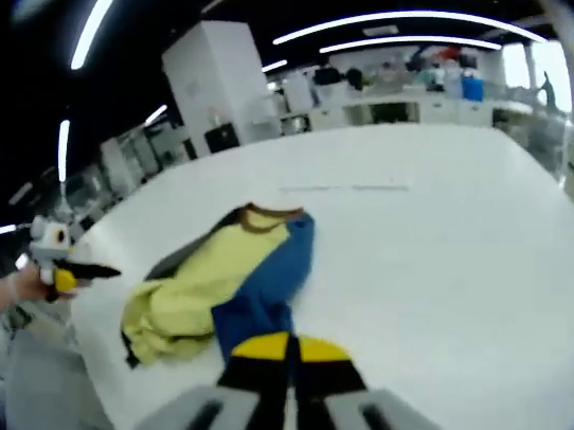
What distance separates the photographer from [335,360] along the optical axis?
7.1cm

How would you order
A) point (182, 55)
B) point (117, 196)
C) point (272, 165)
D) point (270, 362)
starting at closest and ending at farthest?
1. point (270, 362)
2. point (272, 165)
3. point (182, 55)
4. point (117, 196)

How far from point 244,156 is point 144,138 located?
221.58 inches

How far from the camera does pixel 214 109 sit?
2566 millimetres

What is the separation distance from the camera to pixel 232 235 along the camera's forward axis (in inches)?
16.13

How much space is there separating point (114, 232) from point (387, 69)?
626.9 cm

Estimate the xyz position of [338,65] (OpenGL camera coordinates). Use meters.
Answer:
(1.357, 4.077, -4.894)

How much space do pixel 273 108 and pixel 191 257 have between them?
8.270 ft

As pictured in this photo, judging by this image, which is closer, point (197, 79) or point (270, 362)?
point (270, 362)

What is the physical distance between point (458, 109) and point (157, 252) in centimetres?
240.8

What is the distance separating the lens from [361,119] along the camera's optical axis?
8.588ft

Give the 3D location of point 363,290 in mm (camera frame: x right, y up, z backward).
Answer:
(87, -85, -230)

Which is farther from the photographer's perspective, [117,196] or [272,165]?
[117,196]

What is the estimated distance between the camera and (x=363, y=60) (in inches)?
180.74

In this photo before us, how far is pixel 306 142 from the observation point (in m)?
0.903

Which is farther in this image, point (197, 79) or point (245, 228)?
point (197, 79)

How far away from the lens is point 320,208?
0.412 meters

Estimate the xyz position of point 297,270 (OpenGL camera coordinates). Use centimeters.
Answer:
(1.2, -6.6, -25.8)

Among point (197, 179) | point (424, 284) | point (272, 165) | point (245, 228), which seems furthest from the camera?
point (197, 179)

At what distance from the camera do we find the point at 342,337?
0.624 ft

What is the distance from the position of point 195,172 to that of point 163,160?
17.223ft

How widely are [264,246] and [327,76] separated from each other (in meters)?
4.430

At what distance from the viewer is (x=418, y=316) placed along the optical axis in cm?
17.8
